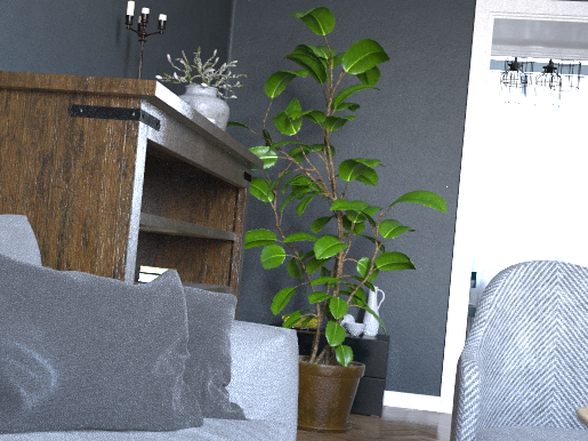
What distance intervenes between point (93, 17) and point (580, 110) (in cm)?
750

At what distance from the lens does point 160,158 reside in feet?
14.1

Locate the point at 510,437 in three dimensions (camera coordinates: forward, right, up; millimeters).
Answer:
(2221, 468, -469)

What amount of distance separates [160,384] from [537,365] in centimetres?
109

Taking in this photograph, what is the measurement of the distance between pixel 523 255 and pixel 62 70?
7.50 m

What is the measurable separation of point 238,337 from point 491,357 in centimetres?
61

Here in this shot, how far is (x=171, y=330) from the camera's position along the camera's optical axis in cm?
187

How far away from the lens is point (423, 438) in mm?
4633

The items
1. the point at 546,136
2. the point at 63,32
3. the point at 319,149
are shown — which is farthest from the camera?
the point at 546,136

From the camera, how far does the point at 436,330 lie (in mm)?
5629

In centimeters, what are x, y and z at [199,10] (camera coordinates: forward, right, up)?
(503, -47, 104)

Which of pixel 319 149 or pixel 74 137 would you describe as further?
pixel 319 149

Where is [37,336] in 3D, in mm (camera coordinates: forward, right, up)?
(1659, -428, -193)

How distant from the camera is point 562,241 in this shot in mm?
9990

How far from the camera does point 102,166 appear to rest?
2.58 metres

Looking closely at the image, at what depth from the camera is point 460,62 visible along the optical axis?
224 inches

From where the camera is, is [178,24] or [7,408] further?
[178,24]

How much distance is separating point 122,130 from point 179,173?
6.00ft

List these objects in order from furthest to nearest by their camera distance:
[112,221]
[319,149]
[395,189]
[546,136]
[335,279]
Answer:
[546,136]
[395,189]
[319,149]
[335,279]
[112,221]

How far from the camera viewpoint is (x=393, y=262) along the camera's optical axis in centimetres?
451

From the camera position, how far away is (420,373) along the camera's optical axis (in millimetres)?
5629

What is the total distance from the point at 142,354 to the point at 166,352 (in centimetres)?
6

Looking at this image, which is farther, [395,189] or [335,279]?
[395,189]
